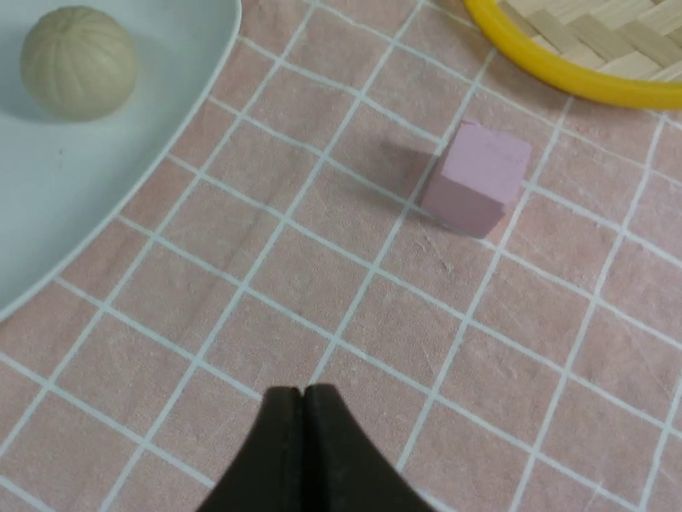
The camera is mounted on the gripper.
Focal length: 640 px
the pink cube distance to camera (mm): 285
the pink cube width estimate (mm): 37
